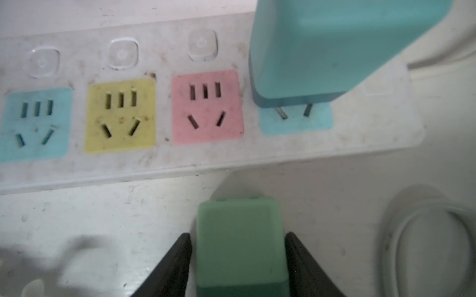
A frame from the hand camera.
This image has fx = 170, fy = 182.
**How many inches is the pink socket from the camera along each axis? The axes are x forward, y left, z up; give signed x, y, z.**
(3.2, 0.6, 0.7)

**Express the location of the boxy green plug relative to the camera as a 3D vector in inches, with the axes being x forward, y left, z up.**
(3.0, 0.0, -1.7)

